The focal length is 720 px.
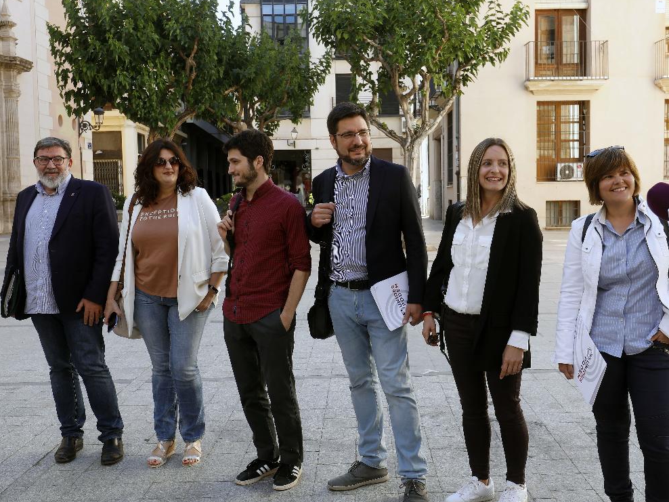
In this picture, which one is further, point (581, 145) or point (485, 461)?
point (581, 145)

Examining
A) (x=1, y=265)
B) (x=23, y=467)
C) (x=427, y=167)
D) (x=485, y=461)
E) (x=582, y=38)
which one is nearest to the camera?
(x=485, y=461)

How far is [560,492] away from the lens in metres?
3.60

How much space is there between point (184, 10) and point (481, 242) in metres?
16.2

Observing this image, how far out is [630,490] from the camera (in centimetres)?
311

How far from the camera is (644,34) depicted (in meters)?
22.7

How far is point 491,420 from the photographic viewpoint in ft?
15.5

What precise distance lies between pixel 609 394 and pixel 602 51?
22211mm

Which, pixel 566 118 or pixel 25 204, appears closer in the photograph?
pixel 25 204

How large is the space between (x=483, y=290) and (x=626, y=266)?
63 cm

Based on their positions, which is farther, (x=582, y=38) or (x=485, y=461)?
(x=582, y=38)

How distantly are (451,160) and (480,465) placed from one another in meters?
24.2

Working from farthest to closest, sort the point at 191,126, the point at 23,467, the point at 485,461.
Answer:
1. the point at 191,126
2. the point at 23,467
3. the point at 485,461

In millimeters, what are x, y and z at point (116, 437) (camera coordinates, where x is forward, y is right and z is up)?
(4220, -1272, -1090)

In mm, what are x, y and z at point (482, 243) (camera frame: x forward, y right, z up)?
(3261, 676, 34)

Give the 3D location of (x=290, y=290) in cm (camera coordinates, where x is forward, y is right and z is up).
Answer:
(368, -23, -20)

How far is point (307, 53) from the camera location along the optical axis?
2604 cm

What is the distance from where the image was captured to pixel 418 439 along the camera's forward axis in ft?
11.8

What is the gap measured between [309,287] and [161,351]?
7077 mm

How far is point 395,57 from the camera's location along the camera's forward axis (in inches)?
602

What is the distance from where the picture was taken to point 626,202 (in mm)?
3024

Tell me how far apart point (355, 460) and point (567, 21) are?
22005 mm

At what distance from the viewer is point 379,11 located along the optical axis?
15.3 meters
